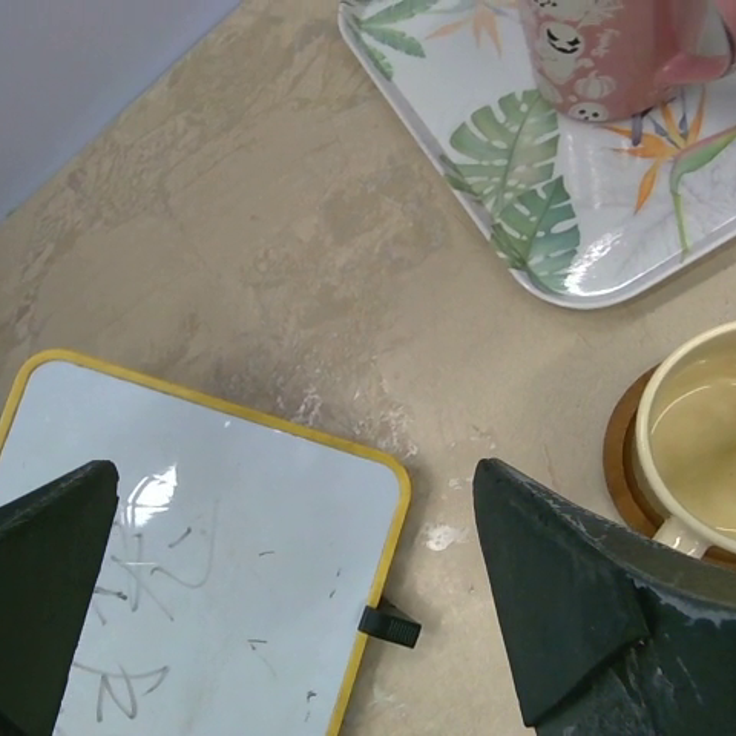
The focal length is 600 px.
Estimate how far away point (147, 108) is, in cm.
51.3
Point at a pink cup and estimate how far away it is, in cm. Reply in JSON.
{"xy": [611, 57], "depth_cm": 27.9}
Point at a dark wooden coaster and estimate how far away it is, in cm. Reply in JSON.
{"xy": [634, 506], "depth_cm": 28.1}
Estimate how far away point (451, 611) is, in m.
0.319
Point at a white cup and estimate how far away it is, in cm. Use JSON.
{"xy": [722, 420], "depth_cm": 26.9}
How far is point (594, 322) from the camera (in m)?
0.320
